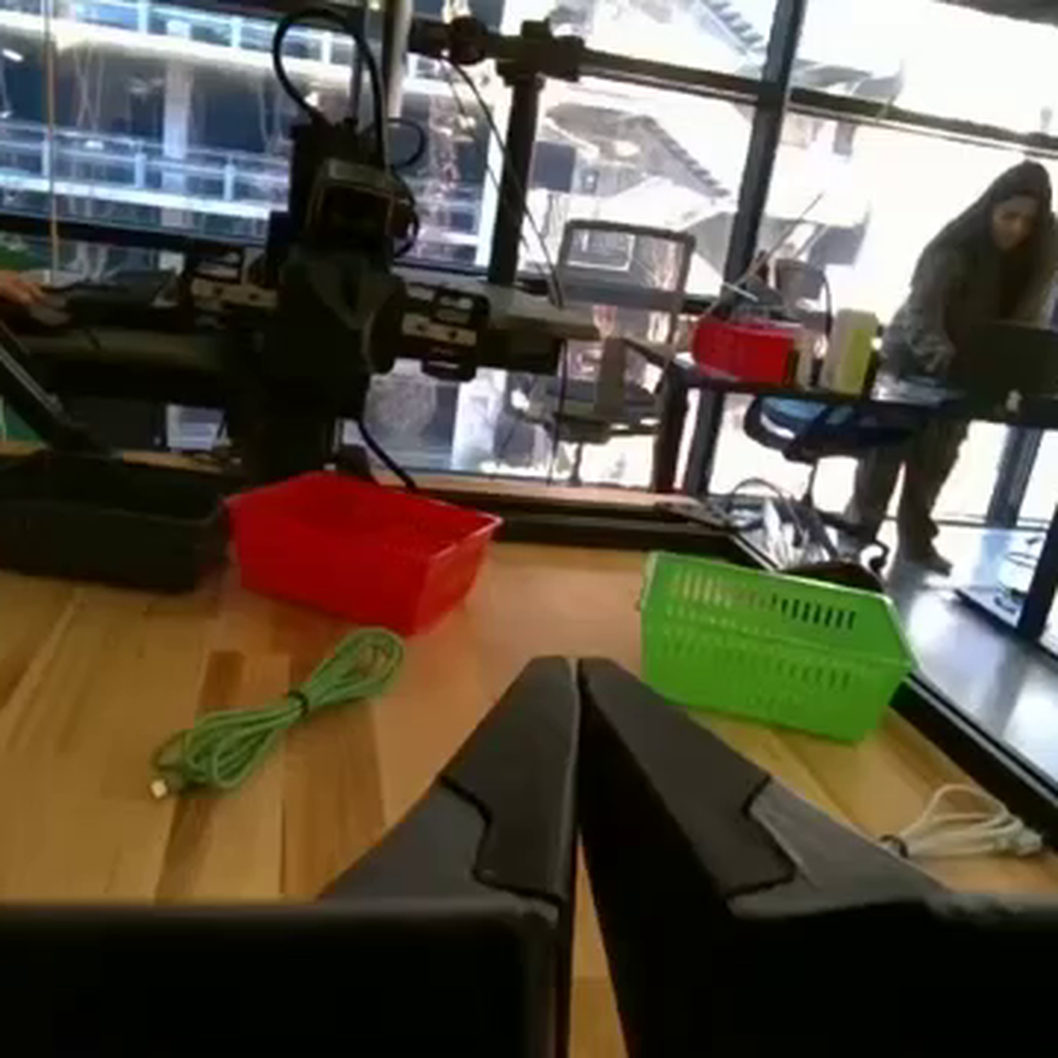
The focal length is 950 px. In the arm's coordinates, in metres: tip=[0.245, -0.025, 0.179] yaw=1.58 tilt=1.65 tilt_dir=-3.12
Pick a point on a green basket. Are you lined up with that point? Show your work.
Green basket: at (780, 650)
Where the gripper would land if lowered vertically: below the image
Gap right in the image ≈ 0.162 m
Gap up in the image ≈ 0.384 m
Image right, in the arm's axes = (cos(yaw), sin(yaw)) = (cos(1.58), sin(1.58)) = (-0.009, 1.000)
Image up, in the arm's axes = (-sin(yaw), cos(yaw)) = (-1.000, -0.009)
Move = gap right × image right + gap up × image up = 0.162 × (-0.009, 1.000) + 0.384 × (-1.000, -0.009) = (-0.385, 0.159) m
Target = tip + move = (0.245, -0.025) + (-0.385, 0.159) = (-0.140, 0.134) m
Length of the move = √((-0.385)² + 0.159²) = 0.417 m
Lined up (within 0.02 m)? 0.417 ≥ 0.02, so no
